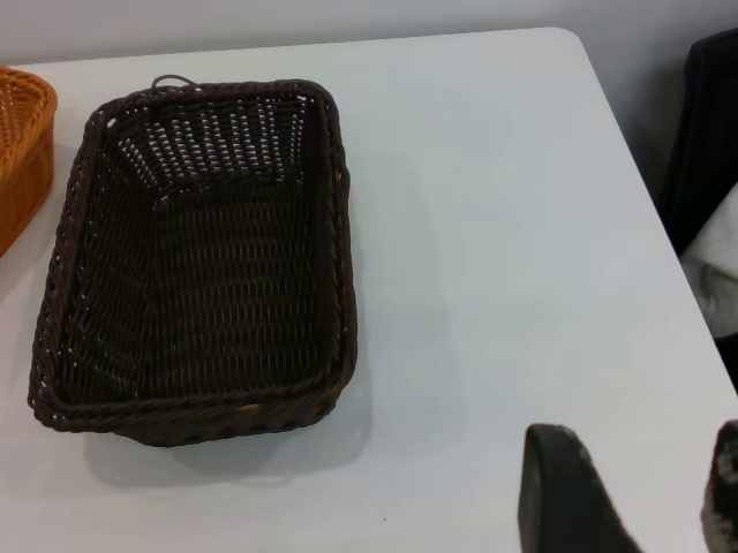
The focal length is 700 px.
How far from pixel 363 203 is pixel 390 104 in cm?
13.7

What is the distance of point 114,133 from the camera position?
0.59 metres

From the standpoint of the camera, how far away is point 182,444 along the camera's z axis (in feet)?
1.63

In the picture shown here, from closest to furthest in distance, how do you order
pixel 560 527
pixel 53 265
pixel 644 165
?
pixel 560 527 → pixel 53 265 → pixel 644 165

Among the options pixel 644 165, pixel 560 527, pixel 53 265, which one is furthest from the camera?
pixel 644 165

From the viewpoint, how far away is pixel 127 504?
482 millimetres

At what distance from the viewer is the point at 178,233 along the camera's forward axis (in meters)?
0.61

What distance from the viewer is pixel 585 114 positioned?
700 mm

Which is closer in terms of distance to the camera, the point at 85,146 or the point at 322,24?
the point at 85,146

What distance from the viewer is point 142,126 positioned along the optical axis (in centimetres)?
60.6

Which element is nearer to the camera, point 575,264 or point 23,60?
point 575,264

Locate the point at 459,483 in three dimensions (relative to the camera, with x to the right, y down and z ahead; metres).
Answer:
(0.066, 0.138, 0.485)

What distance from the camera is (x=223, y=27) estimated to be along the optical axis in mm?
793

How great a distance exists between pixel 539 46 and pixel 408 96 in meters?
0.16

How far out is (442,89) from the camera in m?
0.73

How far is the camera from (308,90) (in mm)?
592

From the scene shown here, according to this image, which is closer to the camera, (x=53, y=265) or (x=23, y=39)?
(x=53, y=265)

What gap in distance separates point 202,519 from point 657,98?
78.2cm

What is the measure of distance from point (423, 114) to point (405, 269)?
0.19 meters

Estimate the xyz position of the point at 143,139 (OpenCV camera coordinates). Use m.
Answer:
(-0.191, -0.124, 0.613)

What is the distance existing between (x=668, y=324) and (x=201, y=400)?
0.37 m

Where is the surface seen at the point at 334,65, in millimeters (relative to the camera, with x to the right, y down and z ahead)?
(-30, -234, 754)

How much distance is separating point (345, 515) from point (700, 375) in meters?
0.28
